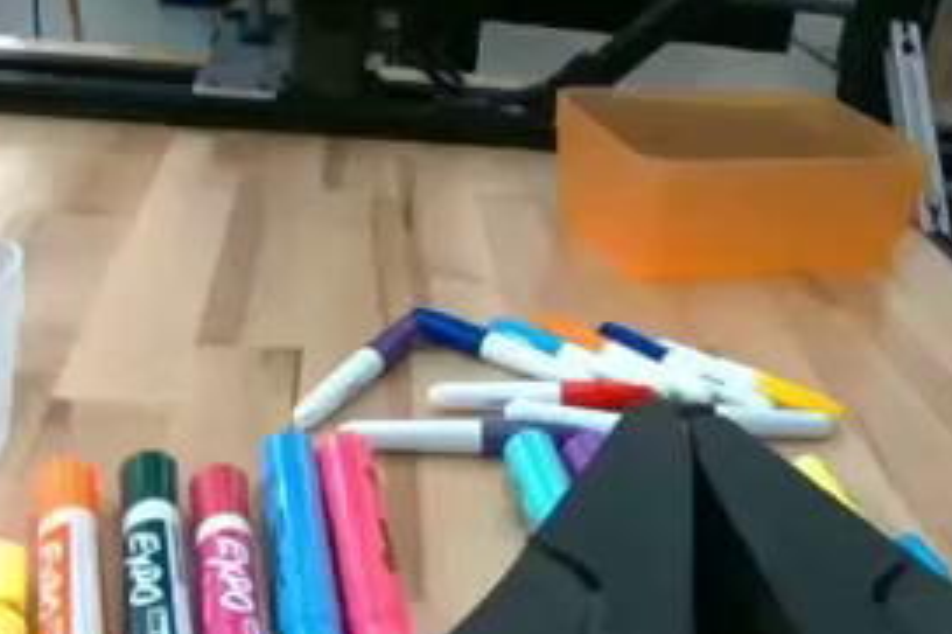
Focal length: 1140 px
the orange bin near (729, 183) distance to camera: 58.8 centimeters
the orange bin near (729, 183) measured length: 20.2 centimeters
